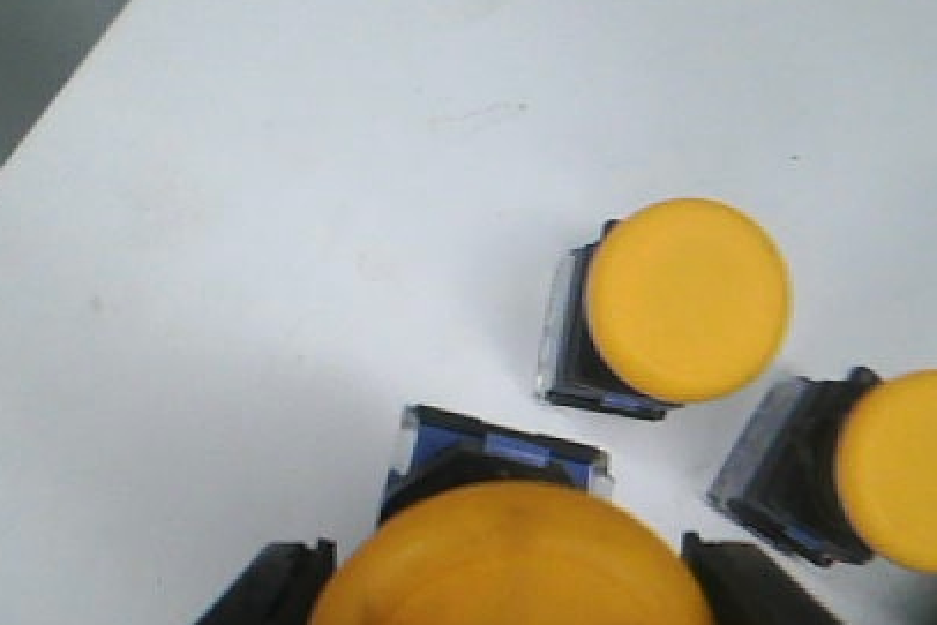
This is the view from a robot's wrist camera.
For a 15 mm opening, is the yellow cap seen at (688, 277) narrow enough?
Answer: no
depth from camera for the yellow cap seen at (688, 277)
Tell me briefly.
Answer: Approximately 200 mm.
